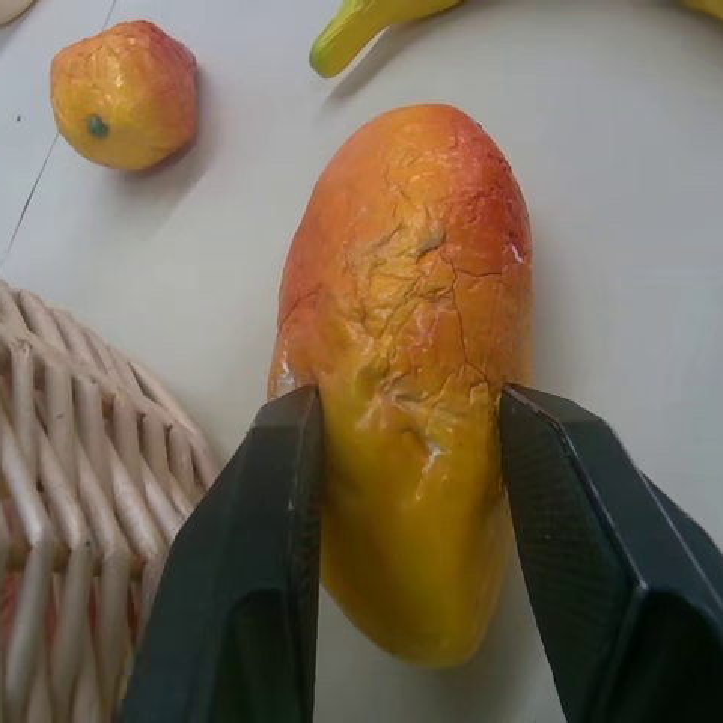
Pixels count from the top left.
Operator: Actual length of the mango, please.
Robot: 10.0 centimetres.
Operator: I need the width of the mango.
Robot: 4.0 centimetres.
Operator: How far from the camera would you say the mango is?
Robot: 9.2 centimetres.
